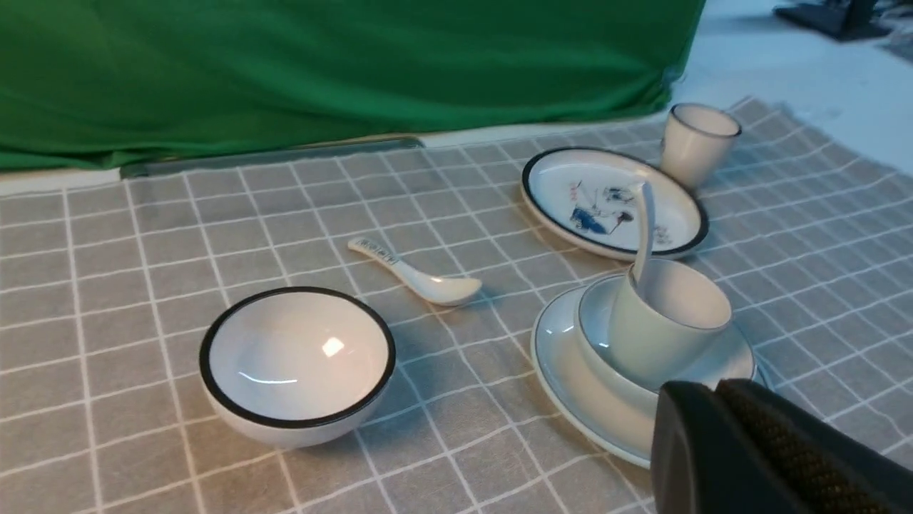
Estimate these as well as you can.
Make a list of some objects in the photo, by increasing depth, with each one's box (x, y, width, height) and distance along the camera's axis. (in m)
white bowl: [200, 287, 195, 161]; 0.410 m
white spoon: [631, 181, 24, 117]; 0.414 m
white cup: [603, 258, 129, 132]; 0.417 m
white saucer: [531, 287, 222, 181]; 0.431 m
gray checkered tablecloth: [0, 100, 913, 414]; 0.462 m
white bowl: [575, 274, 83, 143]; 0.474 m
white spoon: [347, 238, 135, 68]; 0.512 m
green cloth: [0, 0, 703, 169]; 0.540 m
white plate with black rim: [521, 148, 188, 113]; 0.673 m
white cup: [660, 104, 82, 86]; 0.678 m

